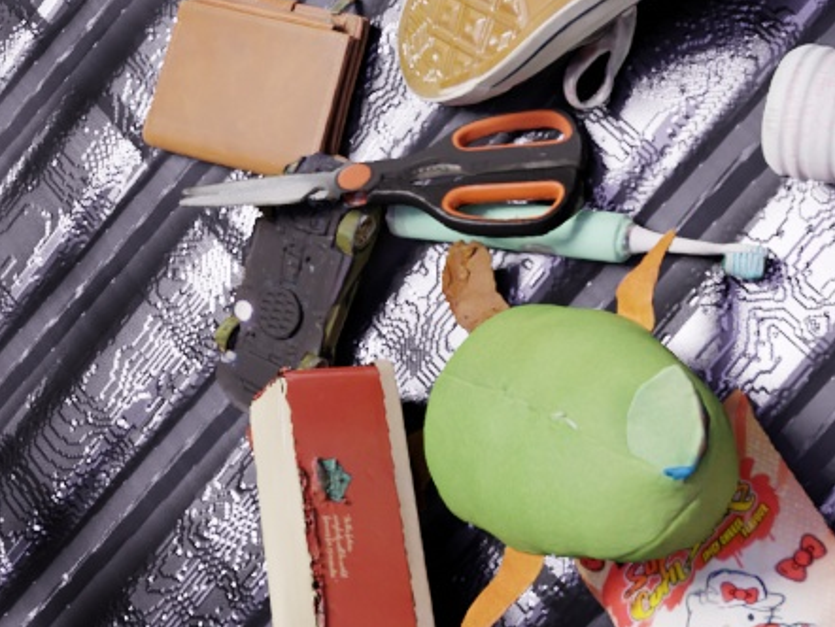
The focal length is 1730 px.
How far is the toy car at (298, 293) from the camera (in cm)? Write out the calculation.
Opposite edges: (320, 203), (246, 406)
Actual span parallel to the image plane ≈ 12.3 cm
Span in the image = √((320 − 246)² + (406 − 203)²) = 216 px
Distance from the camera = focal length × actual span / span in the image = 1730 × 12.3 / 216 = 98.5 cm
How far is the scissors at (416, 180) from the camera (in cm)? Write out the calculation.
Opposite edges: (182, 203), (589, 152)
Actual span parallel to the image plane ≈ 22.6 cm
Span in the image = √((589 − 182)² + (203 − 152)²) = 410 px
Distance from the camera = focal length × actual span / span in the image = 1730 × 22.6 / 410 = 95.4 cm
